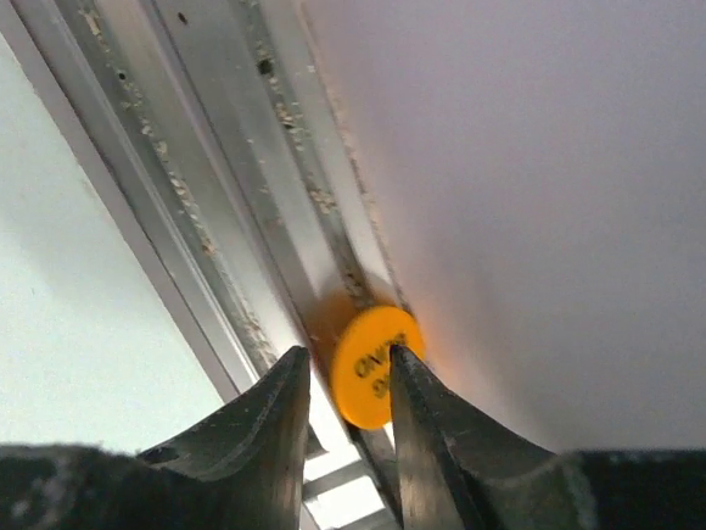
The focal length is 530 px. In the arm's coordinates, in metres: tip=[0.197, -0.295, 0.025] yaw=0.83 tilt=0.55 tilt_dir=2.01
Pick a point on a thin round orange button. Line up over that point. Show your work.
Thin round orange button: pixel (384, 328)
Where the gripper would land: (315, 281)
Offset right in the picture ≈ 0.024 m
Offset up in the picture ≈ -0.016 m
Picture right, in the arm's axes = (cos(yaw), sin(yaw)) = (cos(0.83), sin(0.83)) = (0.675, 0.738)
Picture up, in the arm's axes = (-sin(yaw), cos(yaw)) = (-0.738, 0.675)
Move = offset right × picture right + offset up × picture up = 0.024 × (0.675, 0.738) + (-0.016) × (-0.738, 0.675) = (0.028, 0.007) m
Target = tip + move = (0.197, -0.295) + (0.028, 0.007) = (0.225, -0.288) m
Distance to move = √(0.028² + 0.007²) = 0.029 m
Already lined up (within 0.02 m)? 0.029 ≥ 0.02, so no
